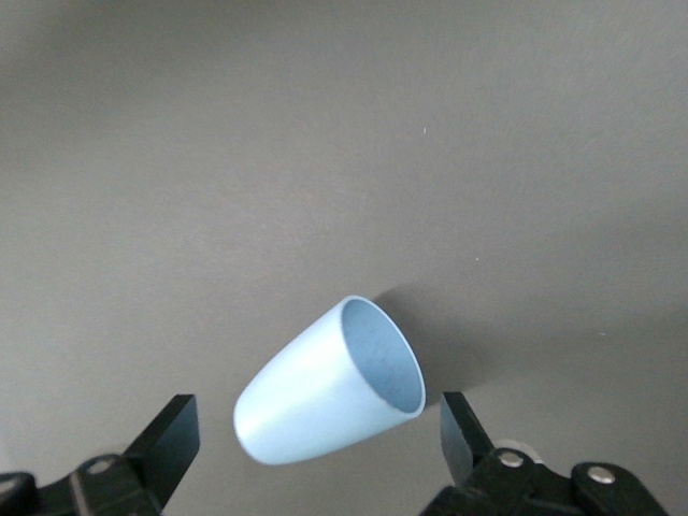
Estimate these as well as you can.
distance camera point (562, 470)
Measure in centimetres. Round it. Spell it out.

Twenty-six centimetres.

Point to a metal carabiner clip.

Not visible.

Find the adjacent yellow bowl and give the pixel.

Can't see any adjacent yellow bowl.

Looking at this photo, is the cup farther from the camera than point (109, 327)?

No.

